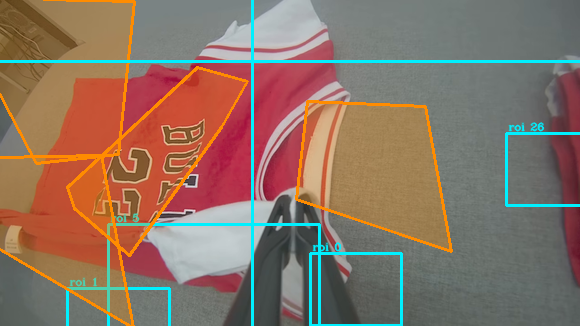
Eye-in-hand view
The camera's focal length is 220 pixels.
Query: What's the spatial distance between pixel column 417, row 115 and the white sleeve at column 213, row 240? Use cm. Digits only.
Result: 17.7
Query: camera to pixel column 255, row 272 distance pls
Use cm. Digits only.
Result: 6.5
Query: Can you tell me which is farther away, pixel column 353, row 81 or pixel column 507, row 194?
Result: pixel column 353, row 81
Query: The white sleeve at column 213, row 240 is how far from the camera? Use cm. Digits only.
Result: 13.9
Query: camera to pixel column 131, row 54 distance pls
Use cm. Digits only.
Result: 34.6
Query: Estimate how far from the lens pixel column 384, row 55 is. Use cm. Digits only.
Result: 20.7
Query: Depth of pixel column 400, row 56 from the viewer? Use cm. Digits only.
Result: 20.2
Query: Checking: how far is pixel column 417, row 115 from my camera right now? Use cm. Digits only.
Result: 17.6
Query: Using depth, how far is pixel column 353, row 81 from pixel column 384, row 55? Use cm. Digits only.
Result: 4.1
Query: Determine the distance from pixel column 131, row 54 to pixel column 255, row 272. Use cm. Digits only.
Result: 43.4
